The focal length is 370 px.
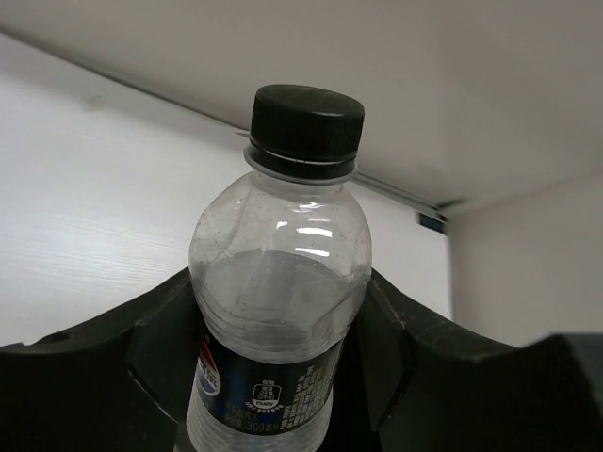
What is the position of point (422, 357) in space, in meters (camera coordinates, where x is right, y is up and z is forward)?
(0.024, -0.024, 0.070)

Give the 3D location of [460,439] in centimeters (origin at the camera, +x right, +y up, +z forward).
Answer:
(2.8, -3.5, 6.1)

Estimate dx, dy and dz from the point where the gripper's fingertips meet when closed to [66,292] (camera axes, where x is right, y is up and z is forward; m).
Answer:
(-0.286, -0.063, 0.318)

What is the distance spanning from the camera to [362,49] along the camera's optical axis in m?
0.492

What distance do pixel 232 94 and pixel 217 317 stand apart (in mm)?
548

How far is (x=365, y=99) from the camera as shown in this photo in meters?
0.586

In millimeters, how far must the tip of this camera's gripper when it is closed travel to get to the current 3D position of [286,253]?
46

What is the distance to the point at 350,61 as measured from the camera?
513mm

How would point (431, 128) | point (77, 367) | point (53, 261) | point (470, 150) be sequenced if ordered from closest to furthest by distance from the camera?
point (77, 367)
point (53, 261)
point (431, 128)
point (470, 150)

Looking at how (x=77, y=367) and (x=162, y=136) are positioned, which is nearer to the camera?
(x=77, y=367)

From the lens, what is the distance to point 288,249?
105 mm

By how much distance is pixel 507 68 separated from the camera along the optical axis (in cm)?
50.4

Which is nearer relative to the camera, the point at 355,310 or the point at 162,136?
the point at 355,310

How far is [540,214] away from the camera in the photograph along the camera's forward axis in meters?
0.827

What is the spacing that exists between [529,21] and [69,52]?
24.13 inches

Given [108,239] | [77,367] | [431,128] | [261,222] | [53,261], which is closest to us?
[77,367]

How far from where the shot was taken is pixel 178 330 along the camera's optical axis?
0.368 feet

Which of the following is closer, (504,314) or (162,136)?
(162,136)

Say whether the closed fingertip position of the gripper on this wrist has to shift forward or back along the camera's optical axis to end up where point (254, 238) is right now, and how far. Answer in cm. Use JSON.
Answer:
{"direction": "back", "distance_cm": 4.2}

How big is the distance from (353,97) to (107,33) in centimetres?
36.1

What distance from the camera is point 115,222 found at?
520 mm

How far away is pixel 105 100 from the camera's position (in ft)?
1.821

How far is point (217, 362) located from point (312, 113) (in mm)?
82

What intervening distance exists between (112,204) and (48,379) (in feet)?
1.710

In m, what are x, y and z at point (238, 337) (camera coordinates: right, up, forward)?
(-0.017, -0.032, 0.110)

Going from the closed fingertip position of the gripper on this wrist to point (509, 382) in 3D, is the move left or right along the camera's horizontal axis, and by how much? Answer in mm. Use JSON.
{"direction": "right", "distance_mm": 32}

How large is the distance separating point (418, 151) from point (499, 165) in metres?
0.179
